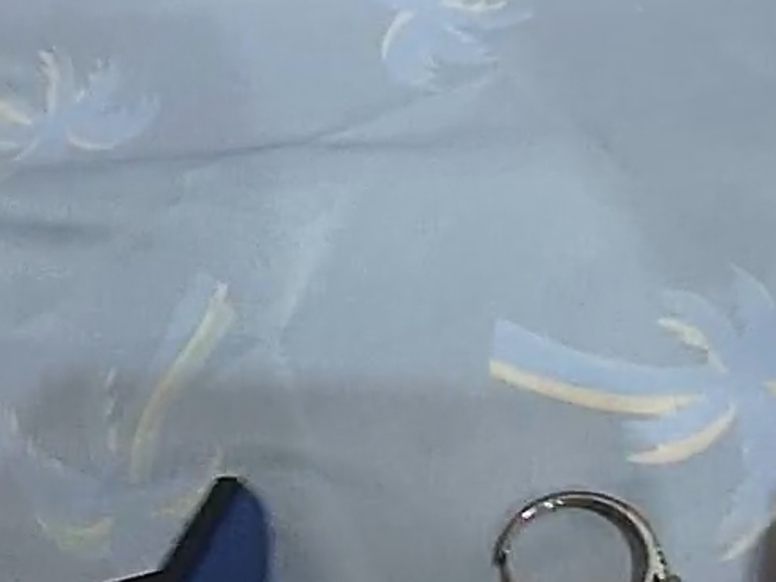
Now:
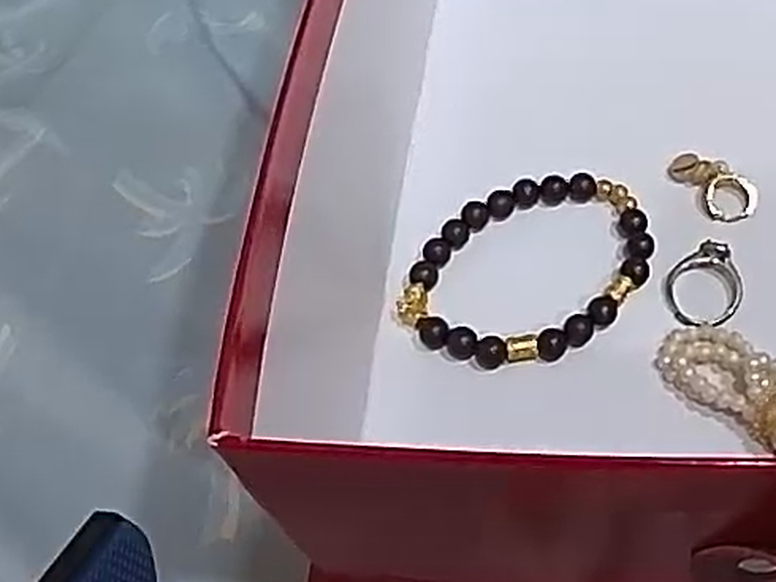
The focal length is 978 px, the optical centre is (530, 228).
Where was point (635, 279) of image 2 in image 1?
out of view
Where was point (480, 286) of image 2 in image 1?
out of view
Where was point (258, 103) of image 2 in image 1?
out of view
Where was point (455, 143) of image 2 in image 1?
out of view
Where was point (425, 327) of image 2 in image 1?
out of view
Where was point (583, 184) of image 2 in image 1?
out of view
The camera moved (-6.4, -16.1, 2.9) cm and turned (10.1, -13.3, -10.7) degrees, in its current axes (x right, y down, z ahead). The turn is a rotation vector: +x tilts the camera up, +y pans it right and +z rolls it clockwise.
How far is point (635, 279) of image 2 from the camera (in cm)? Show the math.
In image 1: out of view, so can't triangulate
Depth by eye ≈ 26.5 cm
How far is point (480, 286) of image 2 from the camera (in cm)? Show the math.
In image 1: out of view, so can't triangulate
Depth by eye ≈ 26.9 cm
